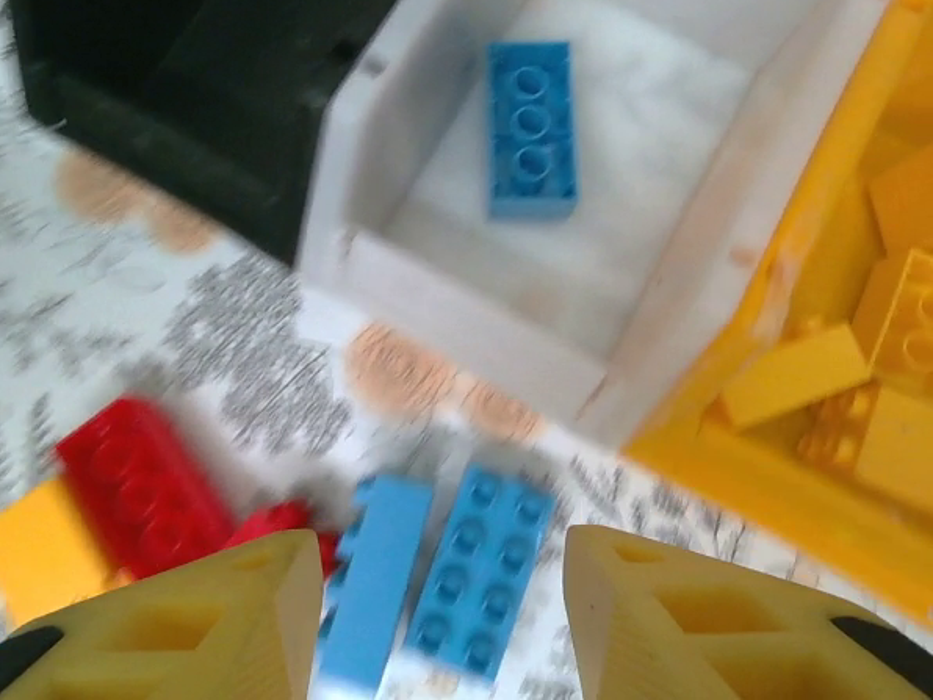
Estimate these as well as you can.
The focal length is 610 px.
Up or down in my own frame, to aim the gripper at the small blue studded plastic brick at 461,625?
The gripper should go down.
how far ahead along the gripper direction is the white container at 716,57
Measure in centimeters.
About 20 cm, forward only.
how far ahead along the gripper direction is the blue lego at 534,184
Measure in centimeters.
About 15 cm, forward only.
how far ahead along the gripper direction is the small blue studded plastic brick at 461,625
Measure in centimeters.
About 6 cm, forward only.
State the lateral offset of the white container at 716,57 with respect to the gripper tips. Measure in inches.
5 in right or so.
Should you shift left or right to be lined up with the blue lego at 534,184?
Pretty sure it's right.
